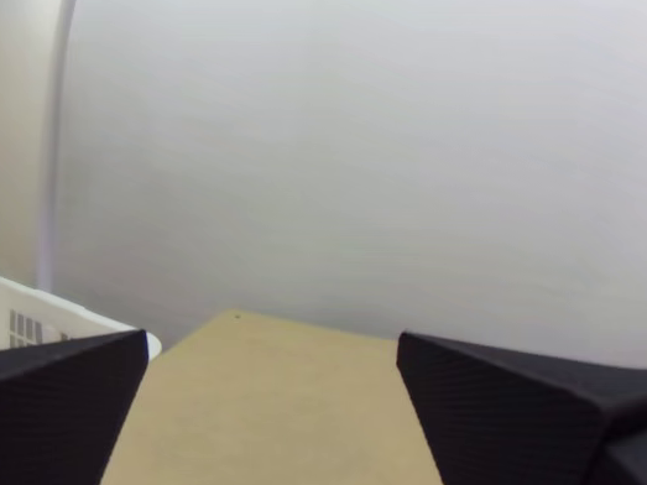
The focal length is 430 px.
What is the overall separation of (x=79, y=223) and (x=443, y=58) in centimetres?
68.5

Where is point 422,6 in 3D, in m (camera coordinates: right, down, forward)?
(0.155, -0.342, 0.548)

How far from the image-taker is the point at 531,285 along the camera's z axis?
1.949 ft

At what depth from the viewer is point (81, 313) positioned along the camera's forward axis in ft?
1.656

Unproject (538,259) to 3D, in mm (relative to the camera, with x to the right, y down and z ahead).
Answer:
(327, 26, 588)

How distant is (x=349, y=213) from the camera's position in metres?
0.625

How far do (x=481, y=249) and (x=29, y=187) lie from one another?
32.62 inches

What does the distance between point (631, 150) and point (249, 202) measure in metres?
0.616

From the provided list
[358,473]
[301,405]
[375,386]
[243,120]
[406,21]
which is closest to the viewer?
[358,473]

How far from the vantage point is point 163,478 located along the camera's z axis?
0.819ft

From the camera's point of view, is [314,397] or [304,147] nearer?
[314,397]

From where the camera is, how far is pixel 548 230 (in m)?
0.579

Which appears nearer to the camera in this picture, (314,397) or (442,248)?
(314,397)

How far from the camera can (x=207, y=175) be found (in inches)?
25.49

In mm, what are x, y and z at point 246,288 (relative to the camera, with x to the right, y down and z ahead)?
(-121, 74, 670)

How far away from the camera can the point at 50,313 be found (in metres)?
0.514

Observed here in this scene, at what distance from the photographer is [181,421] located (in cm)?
32.3

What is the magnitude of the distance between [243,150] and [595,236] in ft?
1.856

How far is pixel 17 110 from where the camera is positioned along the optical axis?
674 mm

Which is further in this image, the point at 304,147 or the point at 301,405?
the point at 304,147

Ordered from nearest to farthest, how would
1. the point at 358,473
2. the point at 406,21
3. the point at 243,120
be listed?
the point at 358,473 → the point at 406,21 → the point at 243,120

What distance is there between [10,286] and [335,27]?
641mm

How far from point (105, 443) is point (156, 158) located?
649mm
